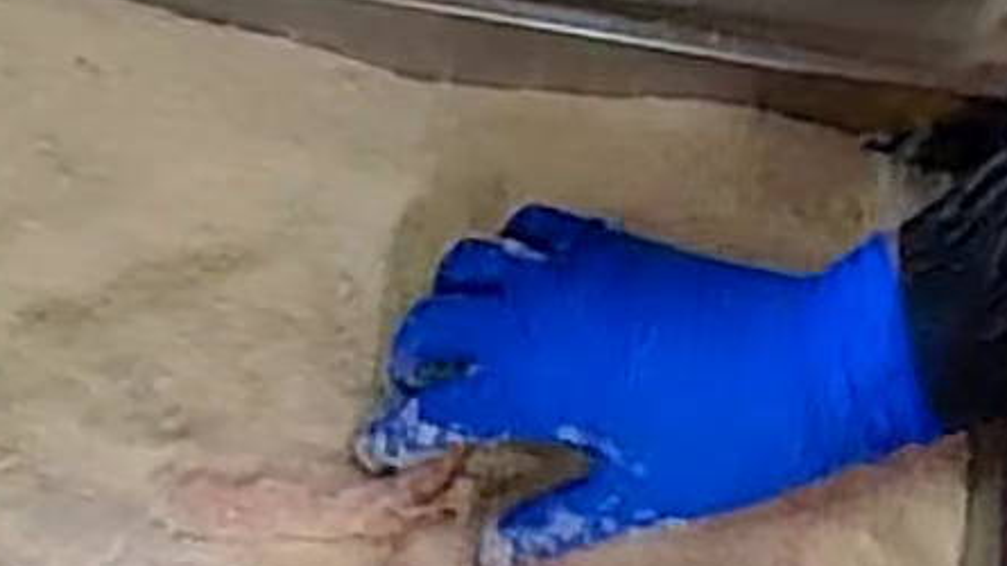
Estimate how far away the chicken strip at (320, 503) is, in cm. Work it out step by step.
Edge pixels: (166, 509), (474, 492)
Actual span ≈ 10.3 cm
Apparent span = √((474 - 166)² + (509 - 492)²) = 308 px
Focal length ≈ 1540 px
Depth = focal length · actual span / apparent span = 1540 · 10.3 / 308 = 51.5 cm
